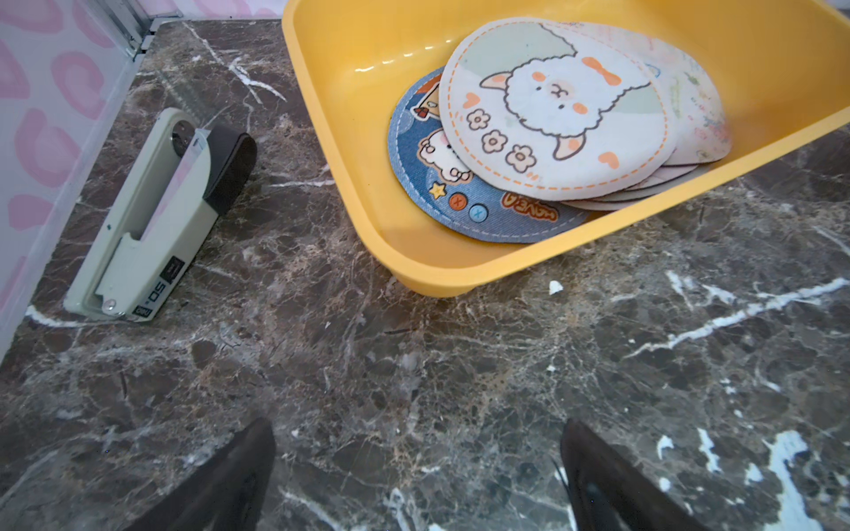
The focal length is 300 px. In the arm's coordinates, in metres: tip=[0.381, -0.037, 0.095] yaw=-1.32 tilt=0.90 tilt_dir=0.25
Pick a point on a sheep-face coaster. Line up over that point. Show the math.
Sheep-face coaster: pixel (556, 115)
Spot straight below the gripper: (418, 422)
Offset right in the picture ≈ 0.106 m
Offset up in the picture ≈ 0.195 m
Picture right, in the arm's axes = (cos(yaw), sin(yaw)) = (cos(-1.32), sin(-1.32)) = (0.248, -0.969)
Picture up, in the arm's axes = (-sin(yaw), cos(yaw)) = (0.969, 0.248)
Move = offset right × picture right + offset up × picture up = 0.106 × (0.248, -0.969) + 0.195 × (0.969, 0.248) = (0.215, -0.054) m
Target = tip + move = (0.381, -0.037) + (0.215, -0.054) = (0.596, -0.091) m
Length of the move = √(0.215² + (-0.054)²) = 0.222 m
Already lined up (within 0.02 m)? 0.222 ≥ 0.02, so no
